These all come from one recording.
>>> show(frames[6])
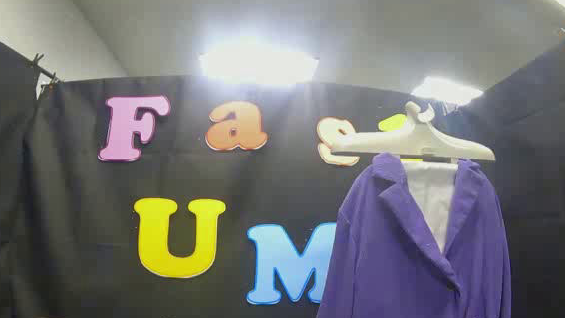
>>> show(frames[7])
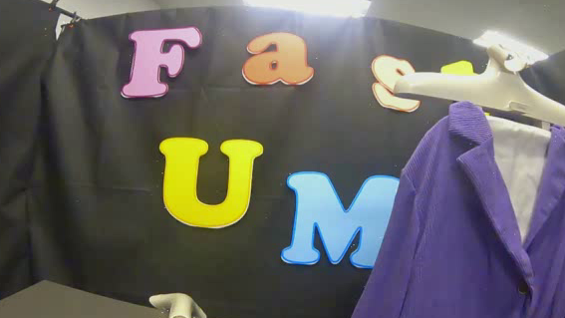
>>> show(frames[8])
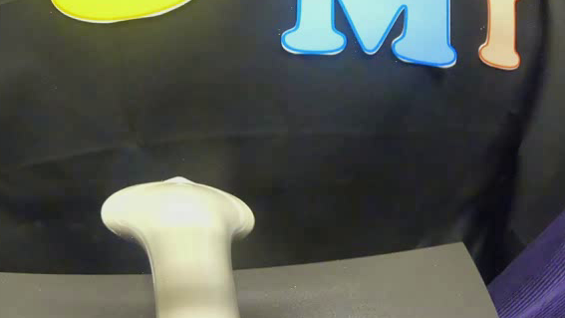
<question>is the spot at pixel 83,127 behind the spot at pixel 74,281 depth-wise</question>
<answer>Yes.</answer>
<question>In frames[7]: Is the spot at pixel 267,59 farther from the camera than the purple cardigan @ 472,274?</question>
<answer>Yes.</answer>
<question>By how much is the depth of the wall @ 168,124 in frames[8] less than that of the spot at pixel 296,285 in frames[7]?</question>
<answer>33.5 cm.</answer>
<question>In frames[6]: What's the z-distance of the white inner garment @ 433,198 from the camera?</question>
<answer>Around 60.8 cm.</answer>
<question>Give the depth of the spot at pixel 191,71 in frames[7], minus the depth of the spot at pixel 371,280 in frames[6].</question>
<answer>50.4 cm.</answer>
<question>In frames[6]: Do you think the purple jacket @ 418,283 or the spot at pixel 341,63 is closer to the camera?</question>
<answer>The purple jacket @ 418,283.</answer>
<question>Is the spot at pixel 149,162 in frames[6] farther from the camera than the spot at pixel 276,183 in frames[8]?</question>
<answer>Yes.</answer>
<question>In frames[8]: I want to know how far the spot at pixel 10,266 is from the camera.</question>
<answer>Around 59.4 cm.</answer>
